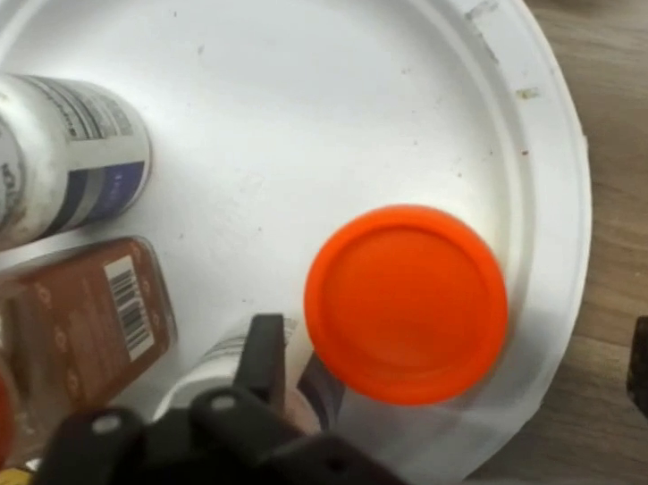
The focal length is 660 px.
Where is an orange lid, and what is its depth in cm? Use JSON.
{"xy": [407, 299], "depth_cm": 16.5}
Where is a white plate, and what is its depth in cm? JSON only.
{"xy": [323, 51], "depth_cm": 20.6}
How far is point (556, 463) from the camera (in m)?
0.225
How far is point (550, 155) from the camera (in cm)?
18.6
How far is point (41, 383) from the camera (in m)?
0.157
